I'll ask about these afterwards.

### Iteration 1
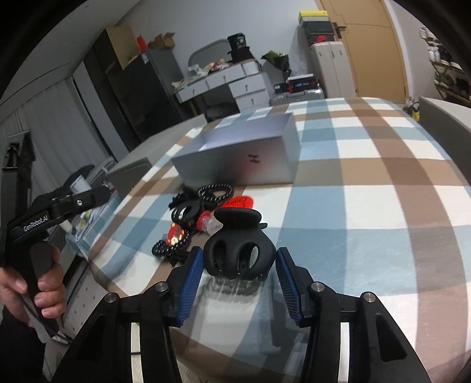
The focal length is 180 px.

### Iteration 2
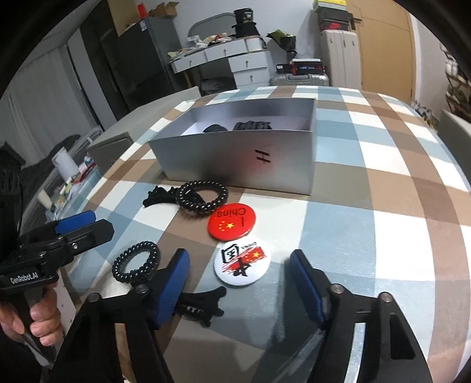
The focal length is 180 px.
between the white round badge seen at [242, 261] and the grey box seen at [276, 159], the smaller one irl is the white round badge.
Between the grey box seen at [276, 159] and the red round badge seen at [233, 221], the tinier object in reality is the red round badge.
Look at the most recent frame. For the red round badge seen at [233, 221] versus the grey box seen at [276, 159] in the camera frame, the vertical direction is down.
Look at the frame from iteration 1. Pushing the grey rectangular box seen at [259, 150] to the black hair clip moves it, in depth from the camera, closer
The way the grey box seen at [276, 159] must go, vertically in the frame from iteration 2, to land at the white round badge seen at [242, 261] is down.
